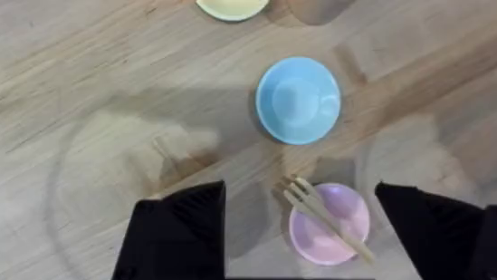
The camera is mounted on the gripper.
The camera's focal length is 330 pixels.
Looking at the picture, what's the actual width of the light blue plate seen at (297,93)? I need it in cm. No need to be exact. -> 8cm
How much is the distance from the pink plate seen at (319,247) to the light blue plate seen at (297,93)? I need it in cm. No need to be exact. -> 15cm
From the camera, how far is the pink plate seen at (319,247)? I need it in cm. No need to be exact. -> 32cm
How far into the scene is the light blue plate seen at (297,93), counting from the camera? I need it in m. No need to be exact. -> 0.31m
